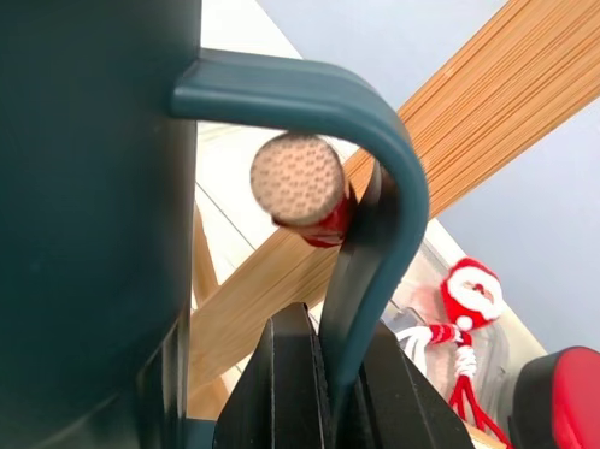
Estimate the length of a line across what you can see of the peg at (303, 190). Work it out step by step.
Actual size ≈ 1.2 cm
Edge pixels: (283, 226), (330, 145)
Size in pixels = √((330 − 283)² + (226 − 145)²) = 94 px
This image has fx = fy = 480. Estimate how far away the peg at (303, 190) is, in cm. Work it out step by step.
Depth = focal length × actual size / size in pixels = 480 × 1.2 / 94 = 6.1 cm
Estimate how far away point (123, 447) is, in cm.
7.9
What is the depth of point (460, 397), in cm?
34.2
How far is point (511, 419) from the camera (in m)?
0.367
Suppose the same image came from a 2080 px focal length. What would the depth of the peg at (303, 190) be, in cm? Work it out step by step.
Depth = focal length × actual size / size in pixels = 2080 × 1.2 / 94 = 26.6 cm
